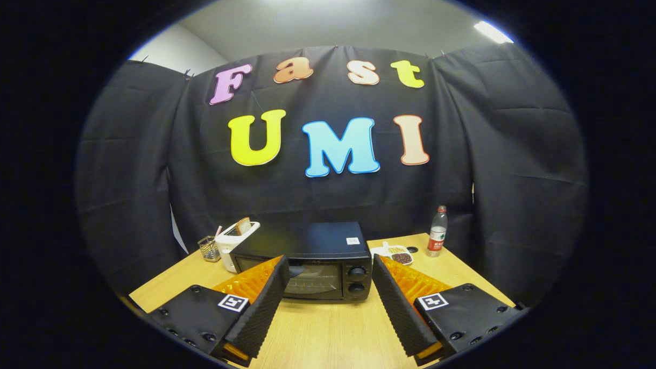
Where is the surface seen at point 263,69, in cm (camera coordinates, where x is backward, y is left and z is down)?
(-77.9, 40.9, -82.3)

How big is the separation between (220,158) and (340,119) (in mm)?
672

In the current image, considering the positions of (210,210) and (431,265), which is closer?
(431,265)

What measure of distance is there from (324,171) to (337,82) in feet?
1.878

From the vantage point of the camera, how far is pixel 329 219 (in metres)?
0.820

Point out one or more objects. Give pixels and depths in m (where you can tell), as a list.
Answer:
- toaster oven (307,260): 0.317 m
- white toaster (235,242)
- bottle (437,232): 0.498 m
- wooden table (329,334)
- food dish (397,254): 0.548 m

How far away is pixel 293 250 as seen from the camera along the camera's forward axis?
355 mm

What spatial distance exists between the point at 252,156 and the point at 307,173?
0.295m

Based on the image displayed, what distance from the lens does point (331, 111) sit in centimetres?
79.6

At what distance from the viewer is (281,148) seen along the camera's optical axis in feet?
2.630

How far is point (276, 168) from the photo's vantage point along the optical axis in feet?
2.641

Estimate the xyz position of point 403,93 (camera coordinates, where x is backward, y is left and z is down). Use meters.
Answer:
(-0.780, -0.419, -0.590)

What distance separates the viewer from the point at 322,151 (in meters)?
0.804

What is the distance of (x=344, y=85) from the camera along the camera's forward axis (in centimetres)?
78.9

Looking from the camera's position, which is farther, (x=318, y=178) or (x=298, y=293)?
(x=318, y=178)

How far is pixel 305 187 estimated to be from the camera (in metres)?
0.812

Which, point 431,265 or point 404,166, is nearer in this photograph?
point 431,265

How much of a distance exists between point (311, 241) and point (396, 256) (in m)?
0.345
